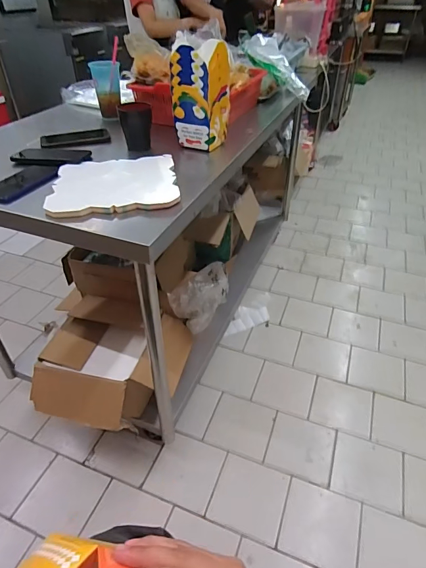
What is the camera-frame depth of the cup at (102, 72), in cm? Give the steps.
Opposite edges: (113, 41), (117, 118)
Real size parallel to the image plane: about 22.9 cm
Apparent size = sqrt((117 - 113)^2 + (118 - 41)^2) = 77 px
Focal length: about 380 px
Depth = focal length * real size / apparent size = 380 * 22.9 / 77 = 113.0 cm
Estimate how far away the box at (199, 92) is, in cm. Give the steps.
Opposite edges: (198, 36), (198, 150)
Real size parallel to the image plane: about 27.0 cm
Apparent size = 150 - 36 = 114 px
Depth = focal length * real size / apparent size = 380 * 27.0 / 114 = 90.0 cm
